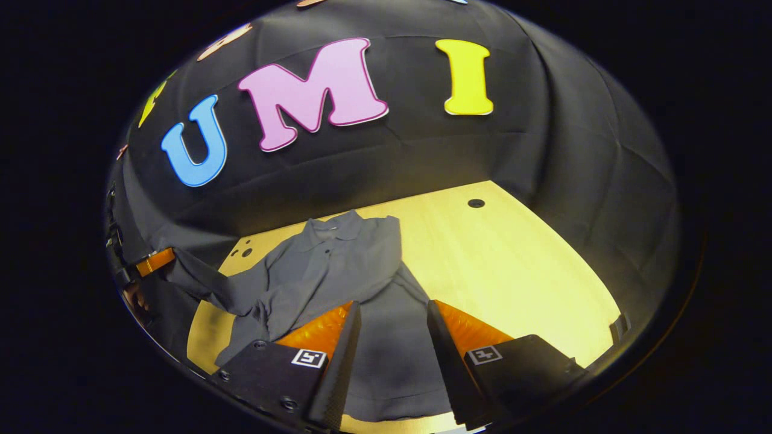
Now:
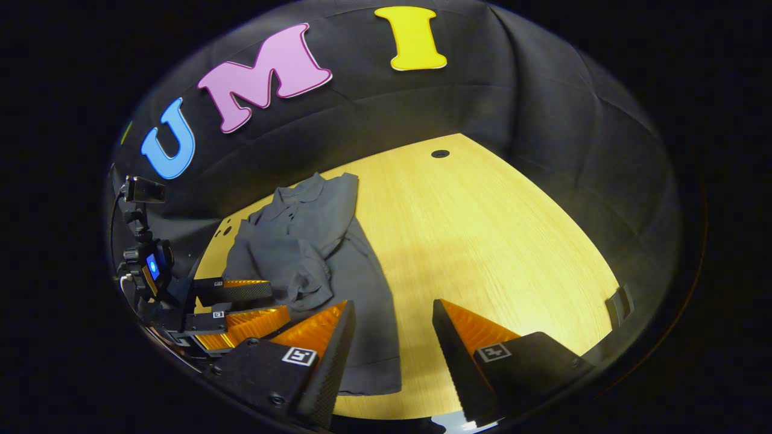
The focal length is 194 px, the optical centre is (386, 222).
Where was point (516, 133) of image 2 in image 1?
[542, 182]
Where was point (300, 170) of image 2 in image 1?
[334, 204]
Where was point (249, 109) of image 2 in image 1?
[296, 130]
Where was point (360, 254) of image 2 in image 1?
[417, 300]
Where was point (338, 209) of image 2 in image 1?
[386, 253]
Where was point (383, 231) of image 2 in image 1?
[435, 280]
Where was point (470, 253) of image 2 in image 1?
[513, 302]
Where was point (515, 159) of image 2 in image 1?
[539, 209]
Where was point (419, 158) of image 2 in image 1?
[456, 206]
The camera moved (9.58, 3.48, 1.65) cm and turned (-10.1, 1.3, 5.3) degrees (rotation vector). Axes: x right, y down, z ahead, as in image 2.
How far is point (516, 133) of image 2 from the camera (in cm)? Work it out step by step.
In image 1: (542, 182)
Lens distortion: too large to triangulate
Depth: about 49.3 cm
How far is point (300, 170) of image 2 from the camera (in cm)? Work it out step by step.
In image 1: (334, 204)
Lens distortion: too large to triangulate
Depth: about 59.3 cm
